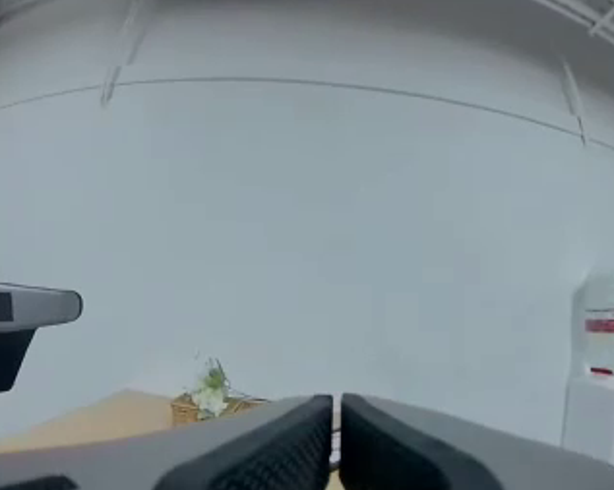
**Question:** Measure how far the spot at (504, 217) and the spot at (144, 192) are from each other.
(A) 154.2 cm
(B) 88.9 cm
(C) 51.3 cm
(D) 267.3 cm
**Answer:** A

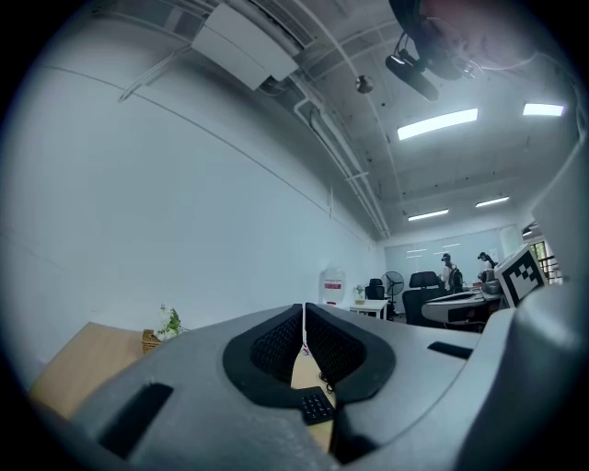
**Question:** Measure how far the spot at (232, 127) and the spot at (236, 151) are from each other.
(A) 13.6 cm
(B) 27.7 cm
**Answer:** B

